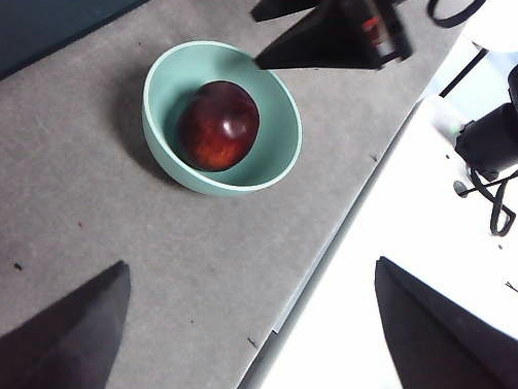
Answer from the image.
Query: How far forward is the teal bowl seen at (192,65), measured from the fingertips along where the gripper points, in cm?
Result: around 25.4 cm
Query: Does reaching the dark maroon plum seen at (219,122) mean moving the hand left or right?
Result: left
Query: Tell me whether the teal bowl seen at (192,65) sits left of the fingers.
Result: yep
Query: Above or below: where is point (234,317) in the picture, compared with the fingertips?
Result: below
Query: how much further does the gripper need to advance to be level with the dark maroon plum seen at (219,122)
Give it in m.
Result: around 0.213 m
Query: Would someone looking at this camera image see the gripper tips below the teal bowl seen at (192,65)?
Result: yep
